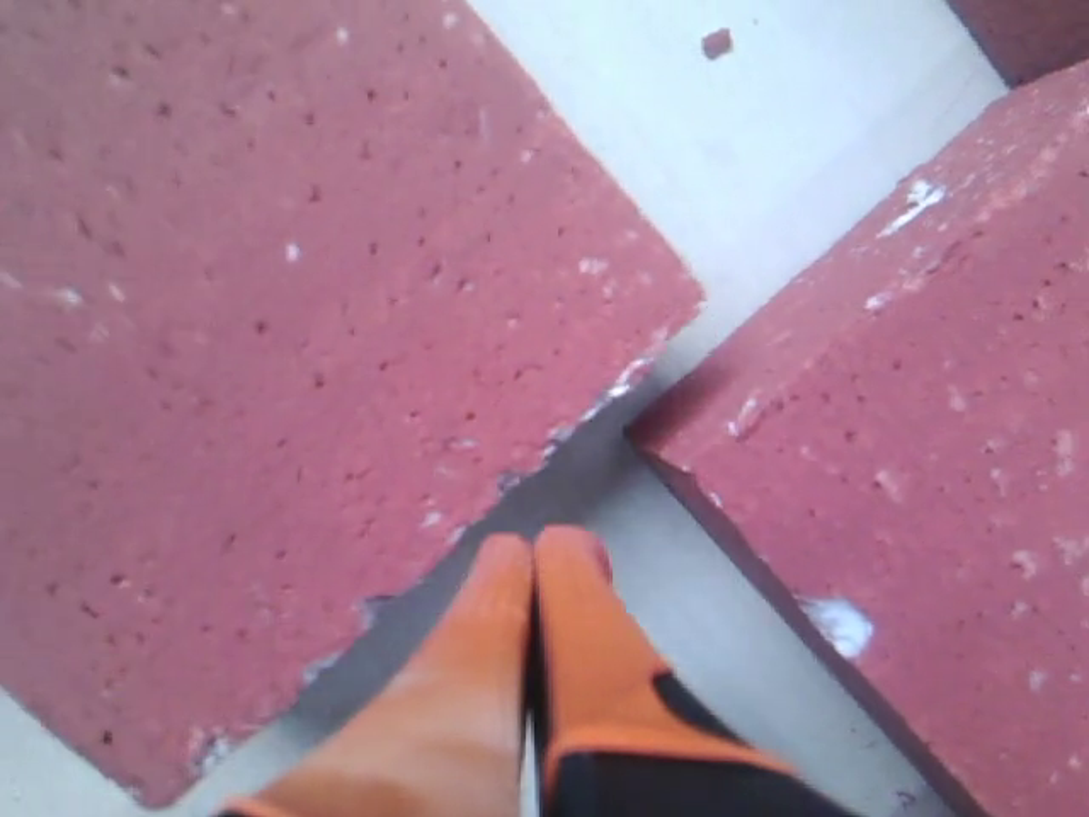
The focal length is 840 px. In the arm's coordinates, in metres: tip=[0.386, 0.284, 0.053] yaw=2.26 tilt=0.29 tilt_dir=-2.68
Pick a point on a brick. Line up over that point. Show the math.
Brick: at (324, 279)
Going straight down, the gripper lands at: (514, 497)
Offset right in the image ≈ -0.032 m
Offset up in the image ≈ 0.045 m
Image right, in the arm's axes = (cos(yaw), sin(yaw)) = (cos(2.26), sin(2.26)) = (-0.636, 0.772)
Image up, in the arm's axes = (-sin(yaw), cos(yaw)) = (-0.772, -0.636)
Move = offset right × image right + offset up × image up = -0.032 × (-0.636, 0.772) + 0.045 × (-0.772, -0.636) = (-0.014, -0.053) m
New position = tip + move = (0.386, 0.284) + (-0.014, -0.053) = (0.372, 0.231) m
Length of the move = √((-0.014)² + (-0.053)²) = 0.055 m
Lined up before the move (within 0.02 m)? 0.055 ≥ 0.02, so no
